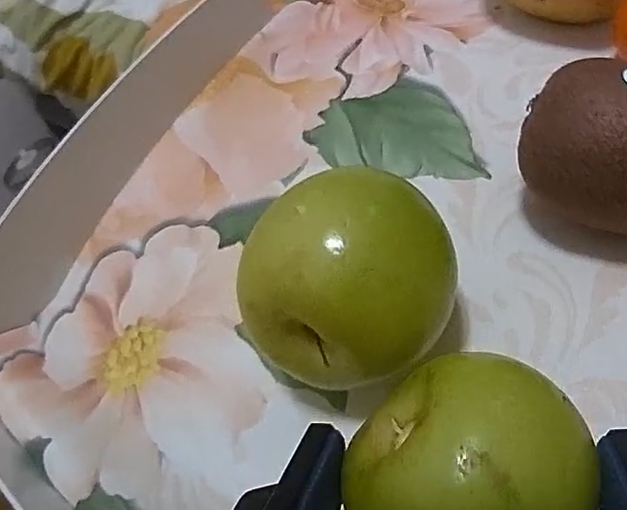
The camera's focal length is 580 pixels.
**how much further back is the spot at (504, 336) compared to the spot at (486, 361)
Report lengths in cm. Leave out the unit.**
4.4

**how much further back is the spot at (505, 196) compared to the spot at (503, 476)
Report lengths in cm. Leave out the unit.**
8.6

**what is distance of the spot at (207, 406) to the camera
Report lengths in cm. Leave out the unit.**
16.7

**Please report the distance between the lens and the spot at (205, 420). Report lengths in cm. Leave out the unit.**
16.4

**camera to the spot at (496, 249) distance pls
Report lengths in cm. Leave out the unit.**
16.3

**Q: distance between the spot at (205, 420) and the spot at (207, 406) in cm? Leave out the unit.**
0.4

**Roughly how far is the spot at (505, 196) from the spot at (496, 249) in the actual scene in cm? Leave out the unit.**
1.9

